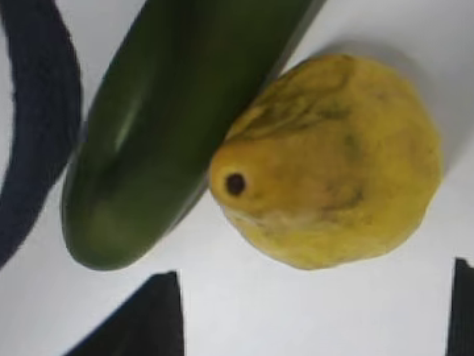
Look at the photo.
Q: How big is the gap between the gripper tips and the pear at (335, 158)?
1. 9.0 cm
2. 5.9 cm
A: 2
